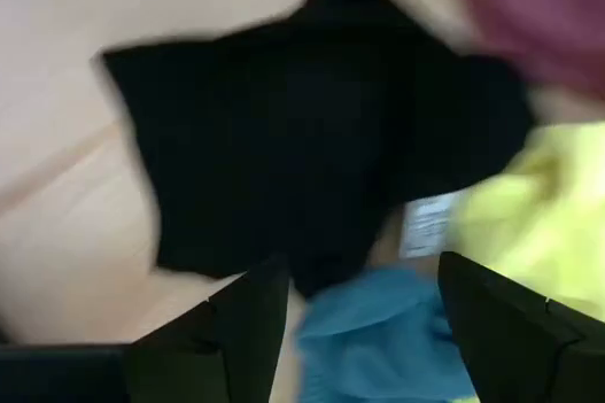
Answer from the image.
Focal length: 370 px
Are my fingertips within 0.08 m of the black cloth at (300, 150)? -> no
